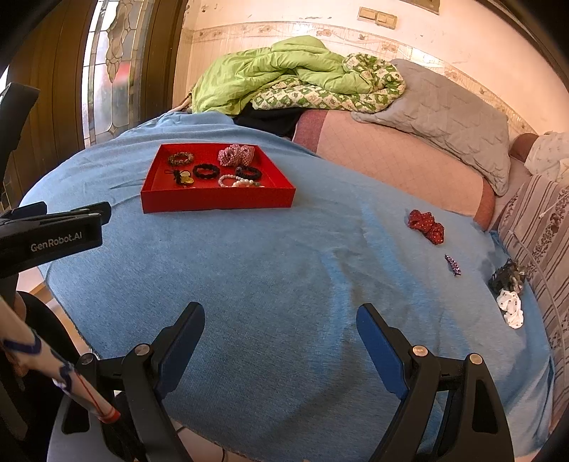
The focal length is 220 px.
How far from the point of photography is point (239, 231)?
0.925 ft

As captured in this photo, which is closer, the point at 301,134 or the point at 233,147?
the point at 233,147

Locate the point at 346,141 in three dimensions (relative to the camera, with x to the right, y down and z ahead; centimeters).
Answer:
(21.5, -33.5, 63.2)

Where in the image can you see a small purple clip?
(452, 265)

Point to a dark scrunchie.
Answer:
(507, 277)

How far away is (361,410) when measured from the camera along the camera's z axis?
13.2 centimetres

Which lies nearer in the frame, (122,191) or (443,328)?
(443,328)

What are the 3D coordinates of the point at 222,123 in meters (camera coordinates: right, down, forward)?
(-0.211, -0.440, 0.682)

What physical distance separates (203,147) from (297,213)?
0.287m

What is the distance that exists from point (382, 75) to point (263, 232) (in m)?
0.684

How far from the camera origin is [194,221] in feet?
0.913

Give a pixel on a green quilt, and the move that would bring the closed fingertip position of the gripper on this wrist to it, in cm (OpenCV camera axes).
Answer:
(270, 71), offset (-3.9, -69.5, 50.7)

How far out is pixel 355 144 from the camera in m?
0.626

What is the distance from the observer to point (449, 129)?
49.2 centimetres

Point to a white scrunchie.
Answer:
[512,307]

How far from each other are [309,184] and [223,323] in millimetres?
352

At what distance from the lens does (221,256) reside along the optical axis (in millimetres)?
239

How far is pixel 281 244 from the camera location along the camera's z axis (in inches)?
10.95

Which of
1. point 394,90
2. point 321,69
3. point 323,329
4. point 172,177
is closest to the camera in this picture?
point 323,329

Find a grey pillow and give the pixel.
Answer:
[448,114]

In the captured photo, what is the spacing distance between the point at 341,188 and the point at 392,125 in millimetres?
360

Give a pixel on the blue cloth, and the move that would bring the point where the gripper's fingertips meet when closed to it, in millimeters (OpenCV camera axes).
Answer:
(267, 267), offset (-16, -12, 112)

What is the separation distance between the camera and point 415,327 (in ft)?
0.665
